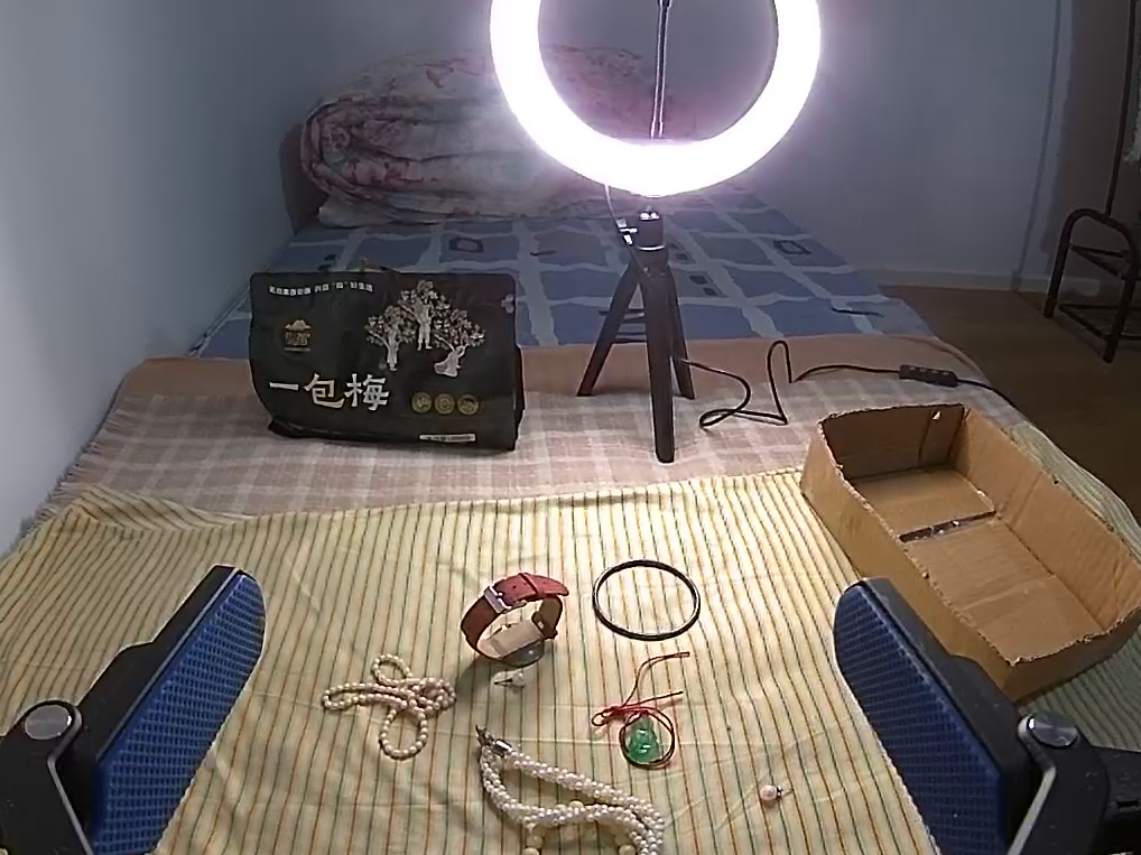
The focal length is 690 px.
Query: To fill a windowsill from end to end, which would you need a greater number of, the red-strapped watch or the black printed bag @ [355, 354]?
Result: the red-strapped watch
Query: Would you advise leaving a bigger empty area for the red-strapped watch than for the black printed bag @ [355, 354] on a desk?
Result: no
